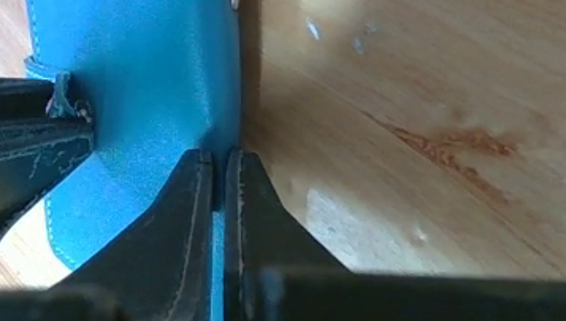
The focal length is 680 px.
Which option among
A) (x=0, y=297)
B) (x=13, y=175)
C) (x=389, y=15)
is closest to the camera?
(x=0, y=297)

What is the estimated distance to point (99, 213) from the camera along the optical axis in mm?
179

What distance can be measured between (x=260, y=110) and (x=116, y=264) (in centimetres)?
7.2

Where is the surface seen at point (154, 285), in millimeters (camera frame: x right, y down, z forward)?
(-15, 14, 78)

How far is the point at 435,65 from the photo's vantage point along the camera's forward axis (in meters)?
0.120

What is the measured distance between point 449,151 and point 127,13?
7.3 centimetres

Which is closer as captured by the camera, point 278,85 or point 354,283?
point 354,283

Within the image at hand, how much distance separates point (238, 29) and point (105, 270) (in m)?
0.078

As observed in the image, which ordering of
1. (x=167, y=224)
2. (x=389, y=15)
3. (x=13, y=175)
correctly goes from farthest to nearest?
(x=13, y=175) > (x=389, y=15) > (x=167, y=224)

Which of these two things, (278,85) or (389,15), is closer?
(389,15)

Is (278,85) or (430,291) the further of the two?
(278,85)

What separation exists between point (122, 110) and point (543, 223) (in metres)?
0.093

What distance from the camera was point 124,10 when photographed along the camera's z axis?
5.72 inches

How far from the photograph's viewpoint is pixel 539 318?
35 mm

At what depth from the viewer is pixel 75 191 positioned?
18.4 centimetres

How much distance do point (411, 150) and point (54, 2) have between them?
0.095 m

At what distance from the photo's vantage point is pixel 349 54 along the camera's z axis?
0.429ft

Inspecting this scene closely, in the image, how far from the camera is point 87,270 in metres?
0.084

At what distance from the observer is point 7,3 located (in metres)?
0.216

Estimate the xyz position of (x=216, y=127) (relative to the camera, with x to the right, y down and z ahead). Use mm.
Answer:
(-14, -7, 144)

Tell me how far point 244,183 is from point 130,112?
4.8cm

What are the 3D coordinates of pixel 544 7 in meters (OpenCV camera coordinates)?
(0.039, -0.023, 0.104)

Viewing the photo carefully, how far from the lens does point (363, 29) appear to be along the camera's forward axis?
0.415ft
